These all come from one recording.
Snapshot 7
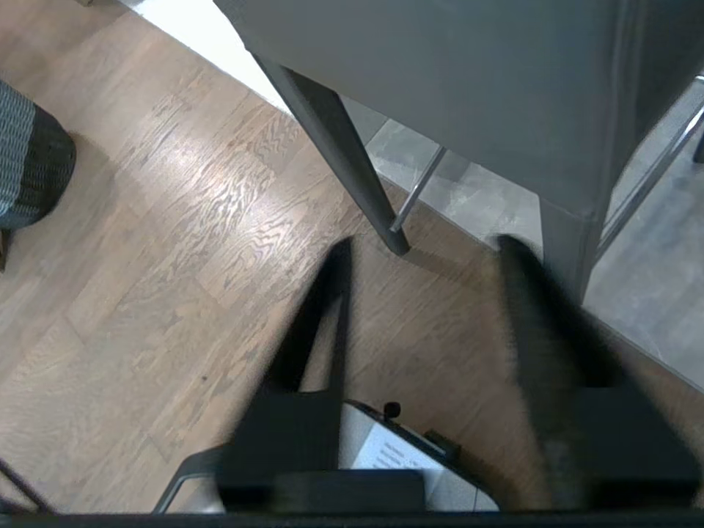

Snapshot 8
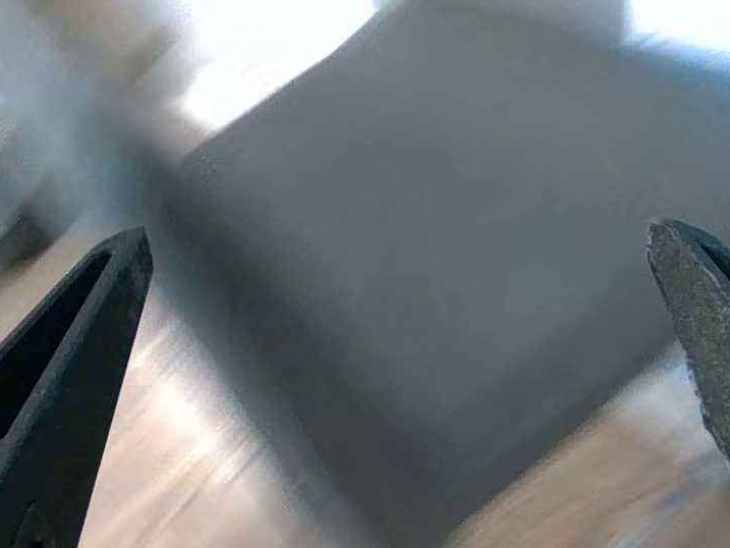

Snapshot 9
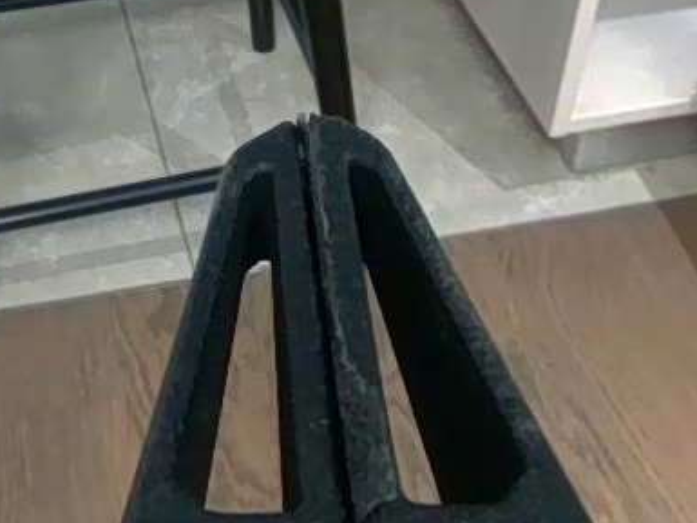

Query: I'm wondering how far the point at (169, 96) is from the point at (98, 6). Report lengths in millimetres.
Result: 204 mm
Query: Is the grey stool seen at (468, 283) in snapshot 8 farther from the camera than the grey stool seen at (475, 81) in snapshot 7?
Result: Yes
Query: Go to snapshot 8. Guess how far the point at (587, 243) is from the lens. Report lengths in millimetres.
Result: 369 mm
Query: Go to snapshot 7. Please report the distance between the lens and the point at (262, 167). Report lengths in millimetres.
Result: 1110 mm
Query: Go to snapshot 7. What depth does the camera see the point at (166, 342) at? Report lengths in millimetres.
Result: 1070 mm
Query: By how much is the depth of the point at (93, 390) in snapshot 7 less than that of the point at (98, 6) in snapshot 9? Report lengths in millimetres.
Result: 291 mm
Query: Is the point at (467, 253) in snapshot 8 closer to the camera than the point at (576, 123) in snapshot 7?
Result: No
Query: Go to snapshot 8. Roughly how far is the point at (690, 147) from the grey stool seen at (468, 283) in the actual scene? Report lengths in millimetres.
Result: 170 mm
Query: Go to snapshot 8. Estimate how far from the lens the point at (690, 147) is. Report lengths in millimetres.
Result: 410 mm
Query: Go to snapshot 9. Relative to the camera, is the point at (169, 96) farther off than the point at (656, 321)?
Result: Yes
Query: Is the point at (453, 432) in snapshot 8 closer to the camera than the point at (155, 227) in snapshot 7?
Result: Yes
